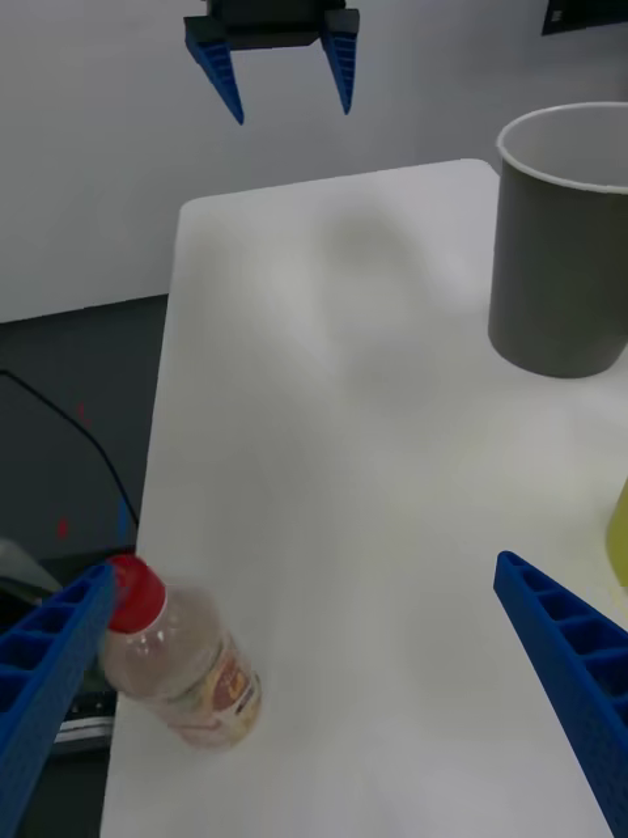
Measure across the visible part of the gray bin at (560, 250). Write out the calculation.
Physical span ≈ 28.9 cm
Edge pixels: (558, 106), (558, 377)
Span in pixels = 377 − 106 = 271 px
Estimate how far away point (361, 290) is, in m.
0.749
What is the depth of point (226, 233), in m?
0.895
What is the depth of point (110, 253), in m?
1.920
